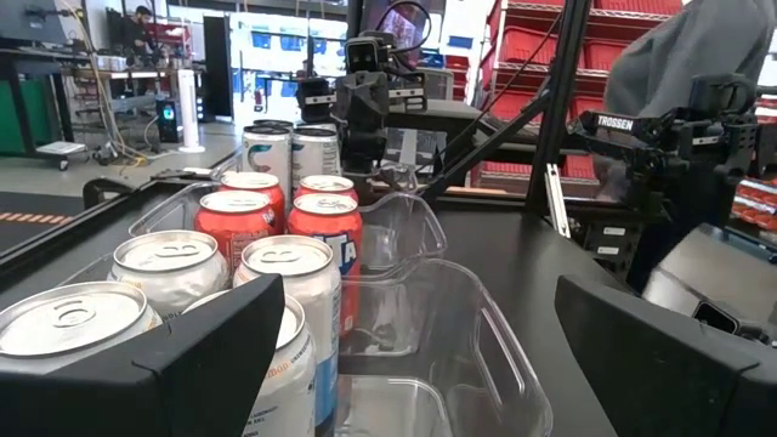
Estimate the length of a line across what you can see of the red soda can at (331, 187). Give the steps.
Real size ≈ 5.0 cm
Edge pixels: (300, 184), (353, 190)
Apparent size = √((353 - 300)² + (190 - 184)²) = 53 px
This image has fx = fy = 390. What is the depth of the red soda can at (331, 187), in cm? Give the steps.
Distance from the camera = focal length × real size / apparent size = 390 × 5.0 / 53 = 36.8 cm
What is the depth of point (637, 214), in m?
0.841
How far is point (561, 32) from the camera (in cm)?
70.1
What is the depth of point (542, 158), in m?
0.779
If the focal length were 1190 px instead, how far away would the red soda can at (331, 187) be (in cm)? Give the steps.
Distance from the camera = focal length × real size / apparent size = 1190 × 5.0 / 53 = 112.3 cm
